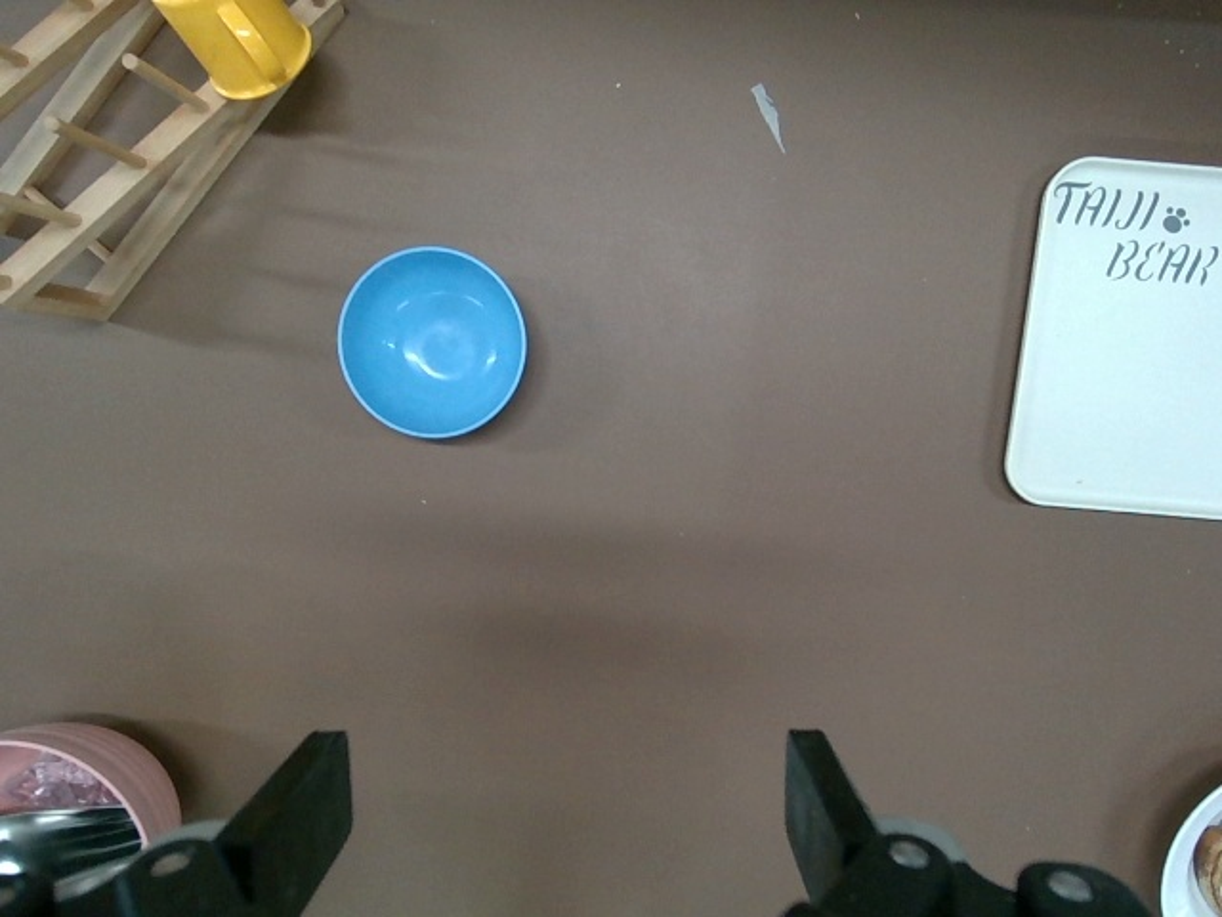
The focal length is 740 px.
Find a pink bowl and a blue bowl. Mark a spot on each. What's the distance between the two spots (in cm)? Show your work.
Pink bowl: pixel (121, 763), depth ≈ 55.5 cm
Blue bowl: pixel (430, 323), depth ≈ 55.9 cm
Offset across the image ≈ 40.7 cm
Depth offset = 55.9 − 55.5 = 0.4 cm
Total distance = √(offset across the image² + depth offset²) = √(40.7² + 0.4²) = 40.7 cm
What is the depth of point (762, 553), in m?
0.593
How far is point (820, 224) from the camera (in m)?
0.564
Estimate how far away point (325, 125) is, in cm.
55.9
